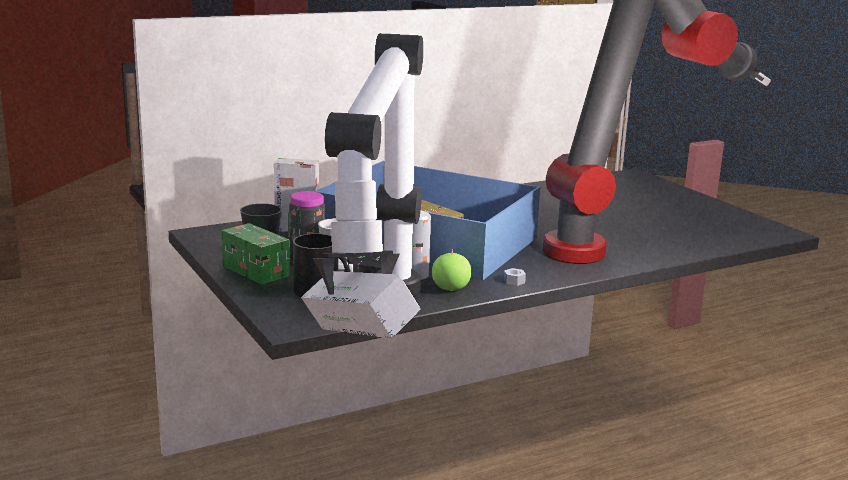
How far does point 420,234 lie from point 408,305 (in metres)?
0.461

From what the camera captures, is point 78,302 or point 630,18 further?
point 78,302

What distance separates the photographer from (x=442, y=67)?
8.544ft

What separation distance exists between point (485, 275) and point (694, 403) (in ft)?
3.920

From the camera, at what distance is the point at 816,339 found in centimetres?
336.2

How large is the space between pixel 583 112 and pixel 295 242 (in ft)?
2.152

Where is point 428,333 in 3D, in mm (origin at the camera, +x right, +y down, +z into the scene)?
(13, 267, 2854)

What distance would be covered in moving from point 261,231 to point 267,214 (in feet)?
0.452

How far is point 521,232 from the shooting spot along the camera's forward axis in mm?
2157

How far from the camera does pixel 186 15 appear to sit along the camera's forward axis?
564.1 centimetres

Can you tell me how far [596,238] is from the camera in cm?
215.7

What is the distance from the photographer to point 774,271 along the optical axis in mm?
3957

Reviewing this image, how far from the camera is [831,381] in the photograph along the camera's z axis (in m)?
3.075

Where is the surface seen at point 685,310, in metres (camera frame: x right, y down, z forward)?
(0.891, 0.240, 3.400)

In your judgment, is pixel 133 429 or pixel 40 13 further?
pixel 40 13

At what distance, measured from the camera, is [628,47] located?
2008mm
